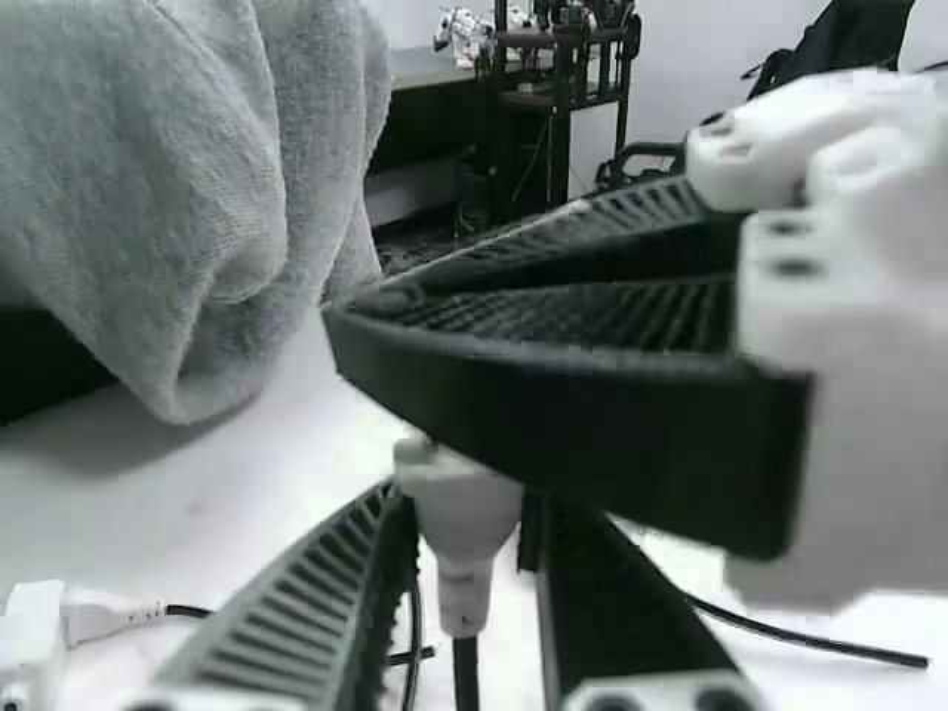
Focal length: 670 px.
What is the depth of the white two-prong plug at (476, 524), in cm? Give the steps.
Actual size ~ 1.8 cm
Edge pixels: (427, 540), (520, 511)
Size in pixels = sqrt((520 - 427)**2 + (540 - 511)**2) = 97 px
Distance = focal length * actual size / size in pixels = 670 * 1.8 / 97 = 12.4 cm
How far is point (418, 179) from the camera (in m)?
2.32
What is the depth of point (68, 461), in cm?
35.6
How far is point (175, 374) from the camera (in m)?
0.36
